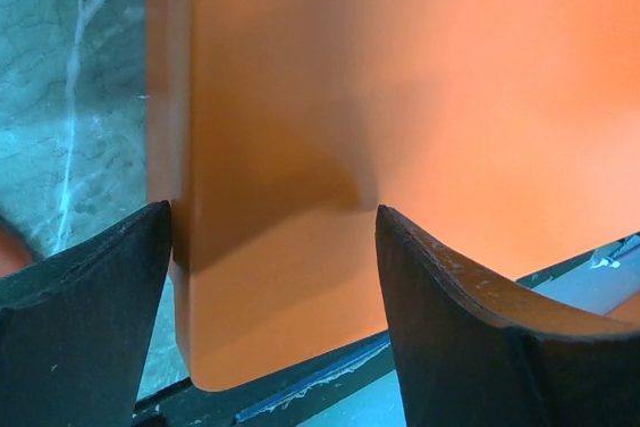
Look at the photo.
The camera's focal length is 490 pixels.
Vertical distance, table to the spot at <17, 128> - 0 cm
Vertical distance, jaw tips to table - 6 cm
